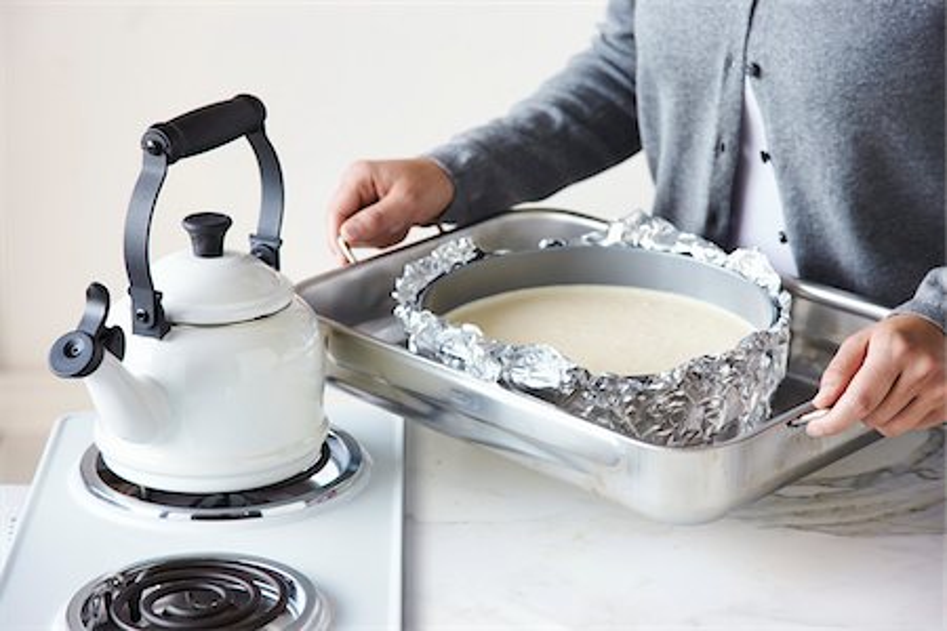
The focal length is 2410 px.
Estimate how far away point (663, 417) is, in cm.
153.5
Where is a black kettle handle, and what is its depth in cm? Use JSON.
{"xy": [152, 179], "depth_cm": 150.9}
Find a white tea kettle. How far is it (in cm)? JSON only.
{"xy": [203, 339], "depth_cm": 153.3}
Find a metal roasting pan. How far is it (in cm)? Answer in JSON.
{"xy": [562, 432], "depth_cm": 152.3}
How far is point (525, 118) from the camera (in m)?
2.010
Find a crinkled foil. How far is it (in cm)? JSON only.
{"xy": [617, 396], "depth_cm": 152.9}
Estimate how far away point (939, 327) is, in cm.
158.2
